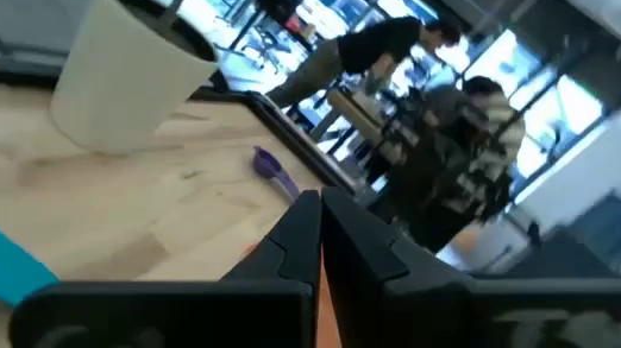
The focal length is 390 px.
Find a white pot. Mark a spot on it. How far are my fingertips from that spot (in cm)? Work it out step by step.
Where the fingertips would meet: pixel (318, 206), depth ≈ 11.0 cm
White pot: pixel (132, 63), depth ≈ 33.5 cm
Forward = object depth - fingertip depth = 33.5 - 11.0 = 22.5 cm
Right of the fingertips ≈ -14.1 cm
Down from the fingertips ≈ -8.5 cm
Distance = sqrt(forward^2 + right^2 + down^2) = sqrt(22.5^2 + (-14.1)^2 + (-8.5)^2) = 27.9 cm
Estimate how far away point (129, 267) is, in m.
0.30
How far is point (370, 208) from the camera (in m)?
0.80
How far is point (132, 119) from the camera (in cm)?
37.0
